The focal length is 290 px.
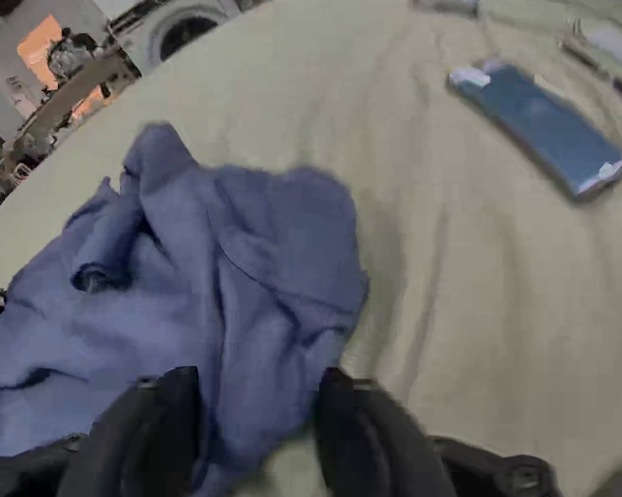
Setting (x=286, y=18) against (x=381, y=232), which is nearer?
(x=381, y=232)

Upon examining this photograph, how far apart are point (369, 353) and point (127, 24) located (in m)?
1.572

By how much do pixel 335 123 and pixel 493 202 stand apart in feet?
0.438

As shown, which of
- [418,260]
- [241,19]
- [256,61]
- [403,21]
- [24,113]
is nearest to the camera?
[418,260]

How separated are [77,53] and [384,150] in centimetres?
180.9

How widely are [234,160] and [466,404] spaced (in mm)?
235

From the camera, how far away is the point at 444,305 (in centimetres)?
12.4

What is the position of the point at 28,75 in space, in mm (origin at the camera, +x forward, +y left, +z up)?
(3065, 5475, 3610)

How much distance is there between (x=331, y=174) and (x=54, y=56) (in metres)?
1.868

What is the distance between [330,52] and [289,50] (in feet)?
0.282

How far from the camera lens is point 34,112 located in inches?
41.66

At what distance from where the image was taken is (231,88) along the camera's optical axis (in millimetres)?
338

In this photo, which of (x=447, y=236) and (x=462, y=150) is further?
(x=462, y=150)

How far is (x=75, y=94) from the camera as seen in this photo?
1.041 metres

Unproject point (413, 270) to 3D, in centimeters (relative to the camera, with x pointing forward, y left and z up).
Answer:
(13.8, -5.1, -1.1)

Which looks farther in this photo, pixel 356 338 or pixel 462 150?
pixel 462 150

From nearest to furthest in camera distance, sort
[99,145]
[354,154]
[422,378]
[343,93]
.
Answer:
[422,378] → [354,154] → [343,93] → [99,145]

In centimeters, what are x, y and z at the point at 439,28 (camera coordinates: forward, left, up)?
(27.2, -17.6, 26.9)

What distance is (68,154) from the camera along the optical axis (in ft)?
1.801

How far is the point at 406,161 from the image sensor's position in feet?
0.571

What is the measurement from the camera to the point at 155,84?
21.62 inches

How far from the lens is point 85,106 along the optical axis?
1.440m

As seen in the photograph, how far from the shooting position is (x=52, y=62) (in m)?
0.918
